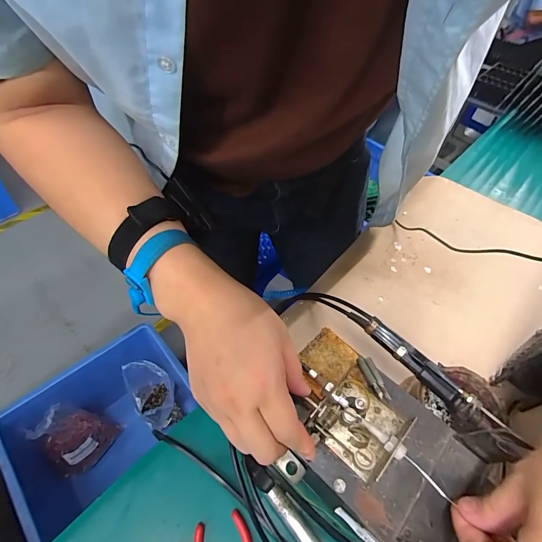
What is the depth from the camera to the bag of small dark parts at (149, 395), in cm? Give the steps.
Opposite edges: (135, 361), (165, 428)
True size parallel to the image plane ≈ 21.6 cm
Size in pixels = √((165 − 135)² + (428 − 361)²) = 73 px
Focal length ≈ 330 px
Distance from the camera = focal length × true size ÷ size in pixels = 330 × 21.6 ÷ 73 = 97.6 cm
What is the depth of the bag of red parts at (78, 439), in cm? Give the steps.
Opposite edges: (63, 475), (116, 422)
True size parallel to the image plane ≈ 20.6 cm
Size in pixels = √((116 − 63)² + (475 − 422)²) = 75 px
Distance from the camera = focal length × true size ÷ size in pixels = 330 × 20.6 ÷ 75 = 90.6 cm
